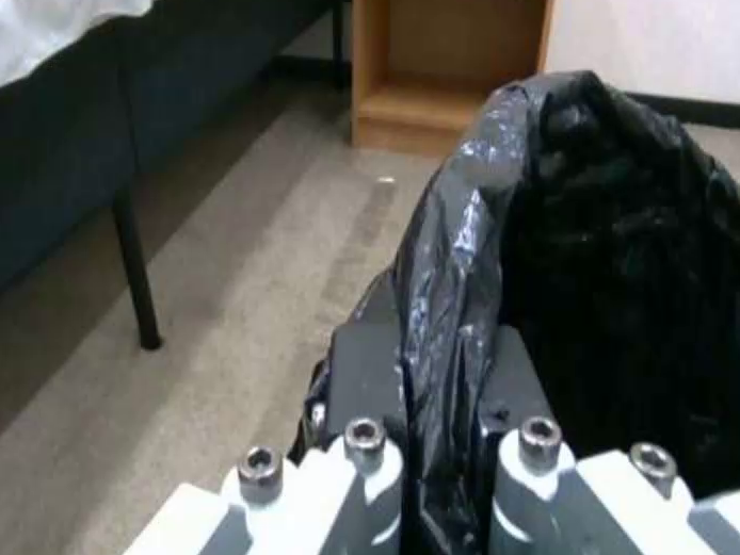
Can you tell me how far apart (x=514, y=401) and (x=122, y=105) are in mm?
581

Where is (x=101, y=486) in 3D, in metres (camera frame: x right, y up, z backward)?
(-0.289, -0.169, -0.549)

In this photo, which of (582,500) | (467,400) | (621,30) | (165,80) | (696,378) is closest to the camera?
(582,500)

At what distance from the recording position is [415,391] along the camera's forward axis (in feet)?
0.336

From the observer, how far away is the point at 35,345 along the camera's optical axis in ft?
2.292

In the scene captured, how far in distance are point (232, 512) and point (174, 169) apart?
3.647 ft

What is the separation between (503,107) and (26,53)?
14.79 inches

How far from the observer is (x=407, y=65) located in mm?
1406

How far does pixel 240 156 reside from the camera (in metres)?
1.162

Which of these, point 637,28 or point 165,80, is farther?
point 637,28

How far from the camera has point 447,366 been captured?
10.0cm

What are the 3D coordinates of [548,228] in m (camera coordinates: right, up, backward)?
(0.061, 0.012, -0.178)

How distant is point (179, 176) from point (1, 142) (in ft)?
2.184

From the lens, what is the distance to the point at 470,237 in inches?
4.43

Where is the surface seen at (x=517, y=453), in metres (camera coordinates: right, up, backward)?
(0.025, -0.022, -0.086)

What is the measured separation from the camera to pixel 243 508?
3.19 inches

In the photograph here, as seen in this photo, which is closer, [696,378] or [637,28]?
[696,378]

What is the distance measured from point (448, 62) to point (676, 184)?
126.2 cm

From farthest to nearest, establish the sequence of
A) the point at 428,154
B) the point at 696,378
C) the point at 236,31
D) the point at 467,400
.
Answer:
the point at 428,154 > the point at 236,31 > the point at 696,378 > the point at 467,400

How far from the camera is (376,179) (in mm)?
1092

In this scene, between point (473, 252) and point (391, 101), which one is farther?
point (391, 101)

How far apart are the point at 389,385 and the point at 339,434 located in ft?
0.046

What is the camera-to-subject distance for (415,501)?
0.093 metres
